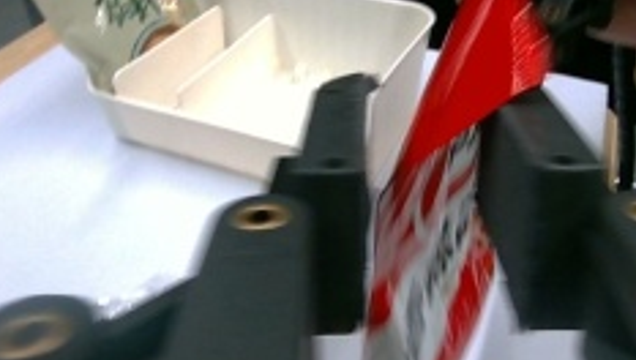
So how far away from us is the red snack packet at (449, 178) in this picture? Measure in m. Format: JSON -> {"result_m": 0.114}
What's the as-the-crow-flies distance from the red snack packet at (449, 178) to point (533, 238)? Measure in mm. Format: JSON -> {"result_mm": 32}
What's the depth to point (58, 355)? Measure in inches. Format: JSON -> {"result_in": 2.5}
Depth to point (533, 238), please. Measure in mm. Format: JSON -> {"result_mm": 84}
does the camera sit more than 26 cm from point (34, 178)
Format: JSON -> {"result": true}
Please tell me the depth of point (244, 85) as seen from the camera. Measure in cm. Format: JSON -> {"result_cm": 48.2}
